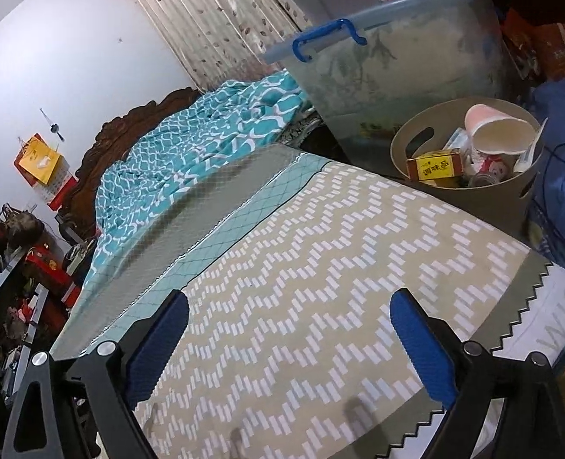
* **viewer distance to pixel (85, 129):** 1780 mm
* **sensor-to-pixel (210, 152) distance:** 839 mm
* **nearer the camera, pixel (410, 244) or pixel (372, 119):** pixel (410, 244)
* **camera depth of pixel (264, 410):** 162 mm
